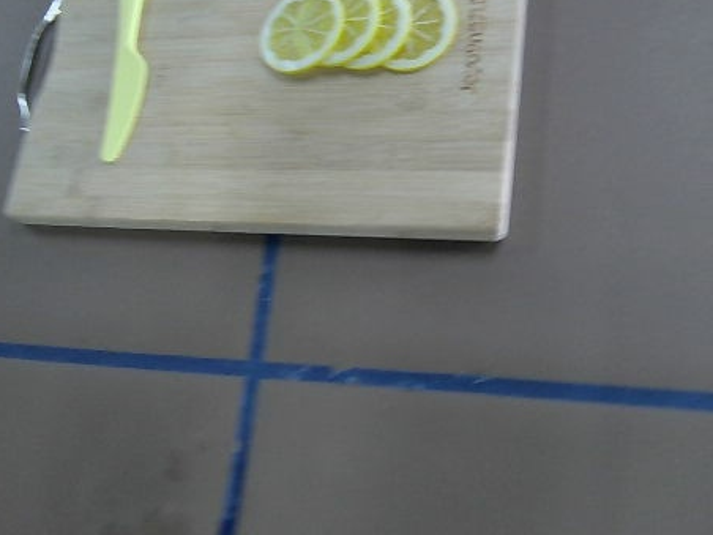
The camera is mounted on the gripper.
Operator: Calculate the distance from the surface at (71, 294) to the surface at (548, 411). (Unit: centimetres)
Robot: Approx. 31.0 centimeters
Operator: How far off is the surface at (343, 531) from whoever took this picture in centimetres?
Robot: Approx. 39.8 centimeters
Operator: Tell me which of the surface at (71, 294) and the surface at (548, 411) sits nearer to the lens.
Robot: The surface at (548, 411)
